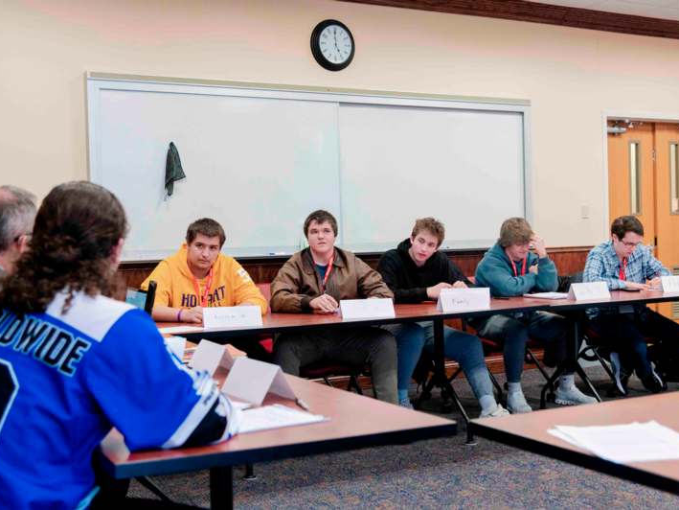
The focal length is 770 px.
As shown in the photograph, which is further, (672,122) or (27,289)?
(672,122)

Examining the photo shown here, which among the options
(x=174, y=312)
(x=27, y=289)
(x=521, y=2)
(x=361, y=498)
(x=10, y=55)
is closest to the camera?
(x=27, y=289)

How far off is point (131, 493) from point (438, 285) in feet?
6.67

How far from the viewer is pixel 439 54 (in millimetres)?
6032

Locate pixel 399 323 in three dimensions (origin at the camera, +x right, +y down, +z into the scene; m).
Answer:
(0.31, 0.35, 3.99)

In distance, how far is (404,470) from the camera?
11.4 feet

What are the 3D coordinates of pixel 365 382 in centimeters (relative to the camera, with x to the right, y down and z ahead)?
(19, 93, 568)

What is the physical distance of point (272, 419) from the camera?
5.43ft

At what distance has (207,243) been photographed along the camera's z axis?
3943 millimetres

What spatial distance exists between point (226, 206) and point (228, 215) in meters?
0.06

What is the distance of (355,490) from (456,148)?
3.50 meters

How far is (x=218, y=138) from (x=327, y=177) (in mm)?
838

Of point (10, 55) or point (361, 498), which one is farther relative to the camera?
point (10, 55)

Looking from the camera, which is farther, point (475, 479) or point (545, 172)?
point (545, 172)

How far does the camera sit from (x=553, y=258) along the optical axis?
6.42m

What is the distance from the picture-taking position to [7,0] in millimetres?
4630

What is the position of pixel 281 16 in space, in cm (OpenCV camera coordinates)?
(-41, -168, 544)

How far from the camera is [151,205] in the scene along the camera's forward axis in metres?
4.99

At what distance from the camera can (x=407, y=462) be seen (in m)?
3.60

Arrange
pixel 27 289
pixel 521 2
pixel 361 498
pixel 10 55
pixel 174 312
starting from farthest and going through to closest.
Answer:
1. pixel 521 2
2. pixel 10 55
3. pixel 174 312
4. pixel 361 498
5. pixel 27 289

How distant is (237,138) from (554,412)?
3.91 meters

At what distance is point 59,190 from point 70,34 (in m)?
3.68

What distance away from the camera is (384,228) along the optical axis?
228 inches
